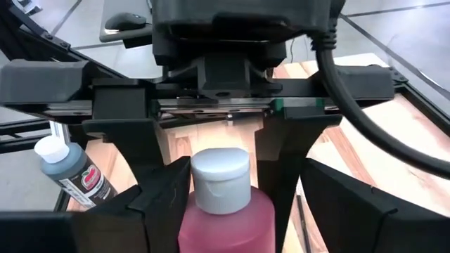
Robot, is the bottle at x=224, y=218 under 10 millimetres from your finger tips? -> No.
